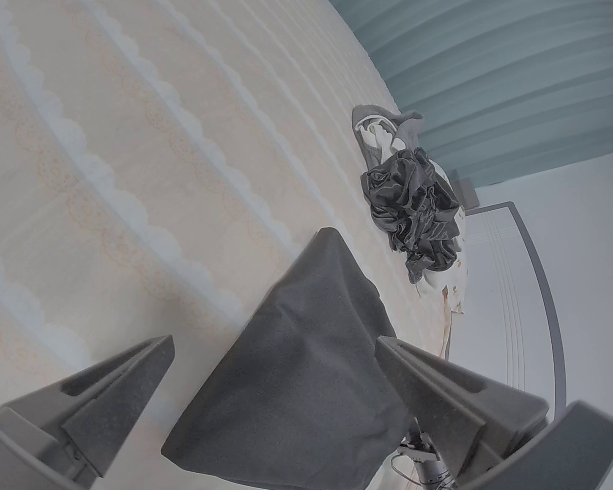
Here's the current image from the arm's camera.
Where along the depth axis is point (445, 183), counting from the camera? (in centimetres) 42.0 centimetres or so.
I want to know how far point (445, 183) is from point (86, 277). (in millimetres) Just about 548 millimetres.
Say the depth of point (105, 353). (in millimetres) Point (105, 353) sits about 75 millimetres away.
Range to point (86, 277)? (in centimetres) It's roughly 7.5 centimetres from the lens.
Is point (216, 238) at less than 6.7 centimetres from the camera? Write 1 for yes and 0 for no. 0
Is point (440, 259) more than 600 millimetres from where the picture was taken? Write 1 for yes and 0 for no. 0
